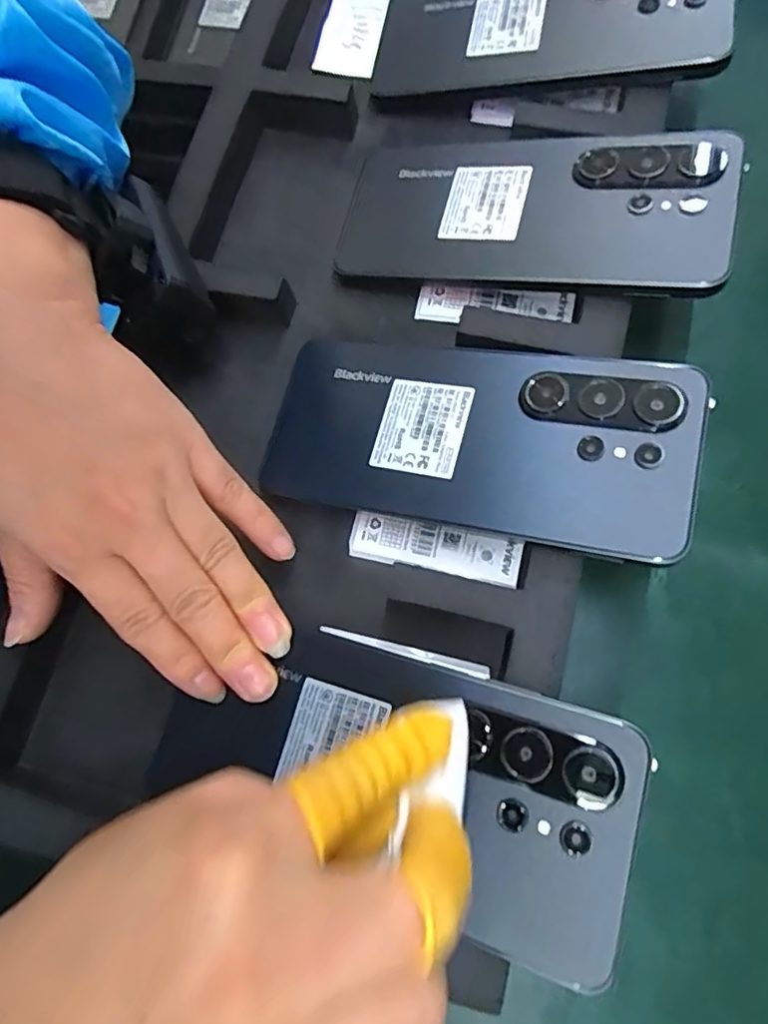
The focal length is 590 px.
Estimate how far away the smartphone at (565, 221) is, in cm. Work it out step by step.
Edge pixels: (352, 195), (736, 213)
Actual size parallel to the image plane ≈ 17.2 cm
Size in pixels = √((736 - 352)² + (213 - 195)²) = 384 px
Distance from the camera = focal length × actual size / size in pixels = 590 × 17.2 / 384 = 26.4 cm
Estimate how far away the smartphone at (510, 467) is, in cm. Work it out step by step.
Edge pixels: (280, 406), (698, 470)
Actual size parallel to the image plane ≈ 16.9 cm
Size in pixels = √((698 - 280)² + (470 - 406)²) = 423 px
Distance from the camera = focal length × actual size / size in pixels = 590 × 16.9 / 423 = 23.6 cm
